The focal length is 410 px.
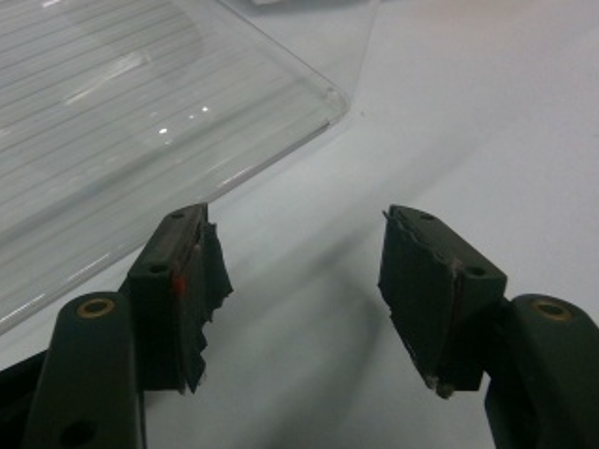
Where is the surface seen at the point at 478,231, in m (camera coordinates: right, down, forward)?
(0.056, 0.002, 0.133)

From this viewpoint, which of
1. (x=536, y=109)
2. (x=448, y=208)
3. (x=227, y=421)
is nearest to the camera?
(x=227, y=421)

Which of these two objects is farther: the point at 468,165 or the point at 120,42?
the point at 120,42

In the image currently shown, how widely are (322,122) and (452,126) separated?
4.9 centimetres

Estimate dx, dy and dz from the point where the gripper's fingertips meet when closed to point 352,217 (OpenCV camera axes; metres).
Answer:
(0.018, -0.010, 0.019)

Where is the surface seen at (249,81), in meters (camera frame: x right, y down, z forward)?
(-0.021, -0.059, 0.167)

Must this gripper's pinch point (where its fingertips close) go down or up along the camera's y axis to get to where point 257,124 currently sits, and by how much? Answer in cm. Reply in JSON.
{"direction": "up", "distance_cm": 4.6}

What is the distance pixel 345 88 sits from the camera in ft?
0.553

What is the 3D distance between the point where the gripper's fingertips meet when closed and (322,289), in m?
0.014

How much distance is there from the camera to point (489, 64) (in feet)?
0.603

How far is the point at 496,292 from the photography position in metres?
0.072

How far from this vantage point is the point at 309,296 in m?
0.115

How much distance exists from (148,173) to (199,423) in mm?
84

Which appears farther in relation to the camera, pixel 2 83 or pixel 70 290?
pixel 2 83

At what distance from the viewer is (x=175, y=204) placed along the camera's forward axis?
135 millimetres

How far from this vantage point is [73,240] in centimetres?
12.4

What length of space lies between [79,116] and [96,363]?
0.418ft

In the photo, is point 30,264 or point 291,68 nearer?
point 30,264

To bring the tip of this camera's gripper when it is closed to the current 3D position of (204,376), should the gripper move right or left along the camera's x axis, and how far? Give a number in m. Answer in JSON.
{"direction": "left", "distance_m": 0.023}

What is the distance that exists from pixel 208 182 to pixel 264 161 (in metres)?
0.021

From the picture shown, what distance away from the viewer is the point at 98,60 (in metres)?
0.166

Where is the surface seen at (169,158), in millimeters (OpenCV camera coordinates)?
(-47, -24, 143)

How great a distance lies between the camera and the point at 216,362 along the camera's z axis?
106 mm

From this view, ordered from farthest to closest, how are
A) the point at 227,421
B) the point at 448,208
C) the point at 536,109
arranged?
the point at 536,109
the point at 448,208
the point at 227,421

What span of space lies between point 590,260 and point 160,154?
5.66 inches

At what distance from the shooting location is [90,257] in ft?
0.402

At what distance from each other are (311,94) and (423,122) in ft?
0.148
